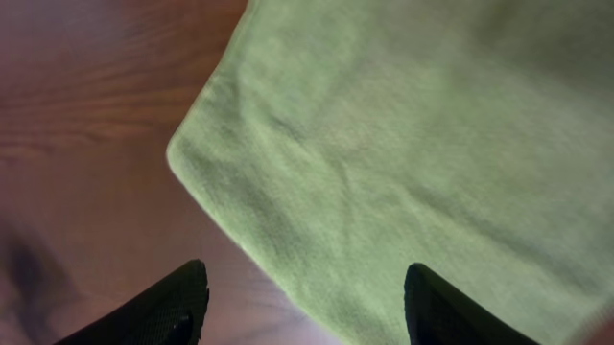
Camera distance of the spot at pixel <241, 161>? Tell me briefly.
The distance between the lens and the spot at pixel <241, 161> is 10.3 in.

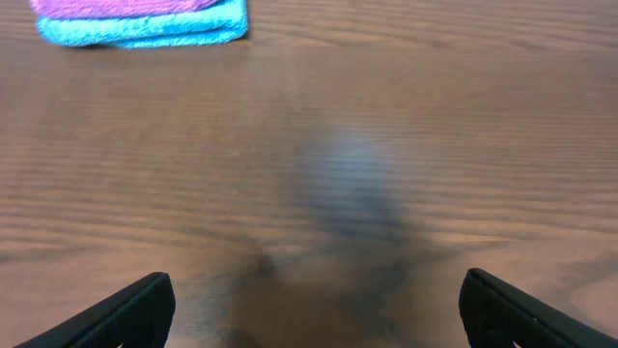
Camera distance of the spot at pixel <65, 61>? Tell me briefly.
The distance between the lens and the spot at pixel <65, 61> is 10.1 in.

